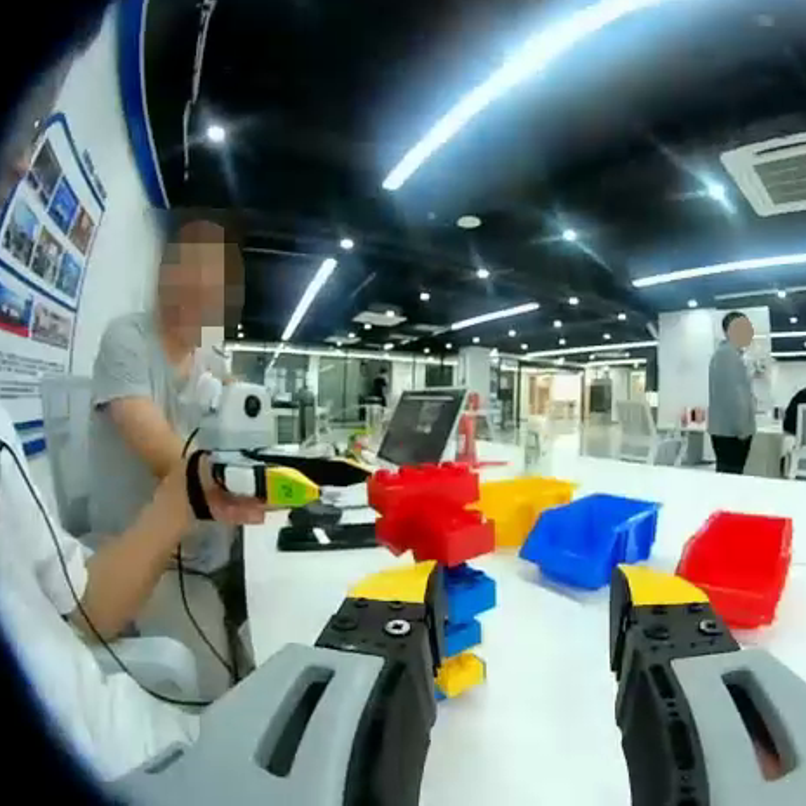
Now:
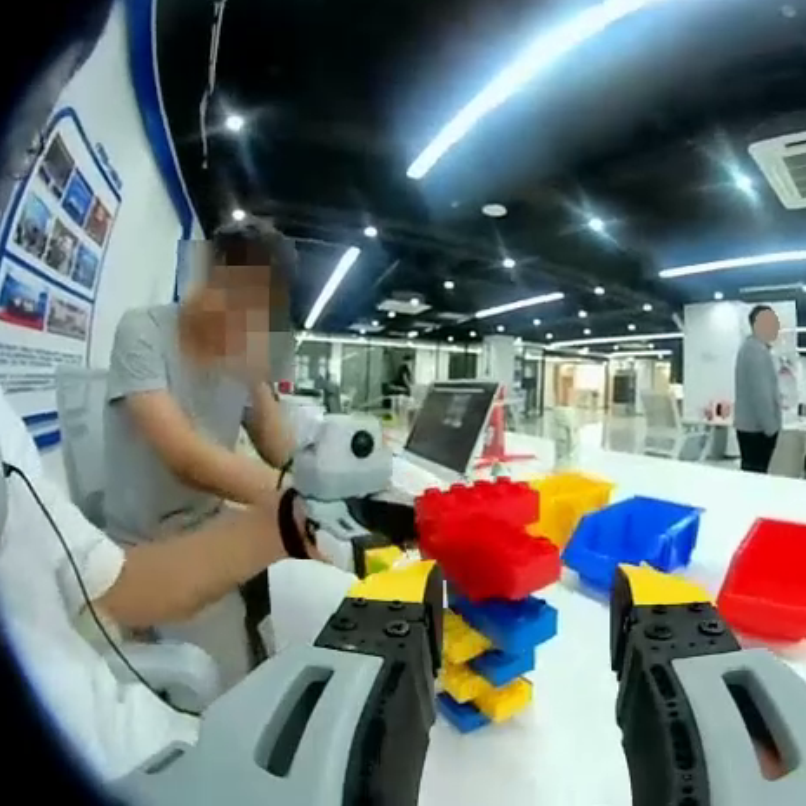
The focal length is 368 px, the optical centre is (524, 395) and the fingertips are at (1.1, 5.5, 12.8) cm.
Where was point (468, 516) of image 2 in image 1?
[413, 492]
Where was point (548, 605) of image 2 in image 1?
[485, 576]
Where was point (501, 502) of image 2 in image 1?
[444, 483]
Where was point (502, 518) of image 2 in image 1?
[444, 495]
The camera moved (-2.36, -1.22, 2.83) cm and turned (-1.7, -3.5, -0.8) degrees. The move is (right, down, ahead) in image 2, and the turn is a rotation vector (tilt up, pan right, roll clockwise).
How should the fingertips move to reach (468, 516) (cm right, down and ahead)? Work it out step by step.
Match in image 1: (413, 492)
Lens distortion: small
Corrected for the turn = (413, 492) rotated by (1.7, 3.5, 0.8) degrees = (437, 478)
Shift in y = 478 − 516 = -38 px
Pixels from centre = 478 − 395 = 83 px
Depth = (focal length × move down − pixels from centre × move ahead) ÷ shift = (368 × (-1.22) − 83 × 2.83) ÷ (-38) = (-448.96 − 234.89) ÷ (-38) = -683.85 ÷ (-38) = 18.0 cm
Right of the camera ≈ -2.9 cm
Down from the camera ≈ 6.2 cm
From the fingertips = (right, down, depth) − fingertips = (-2.9, 6.2, 18.0) − (1.1, 5.5, 12.8) = (-4.0, 0.7, 5.2) cm
Between the fingers? no
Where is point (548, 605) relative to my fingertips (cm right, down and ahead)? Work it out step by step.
Match in image 1: (485, 576)
Lens distortion: too large to triangulate
Depth by eye ≈ 17.1 cm
Right of the camera ≈ 1.2 cm
Down from the camera ≈ 11.1 cm
From the fingertips = (right, down, depth) − fingertips = (1.2, 11.1, 17.1) − (1.1, 5.5, 12.8) = (0.1, 5.6, 4.3) cm
Between the fingers? no
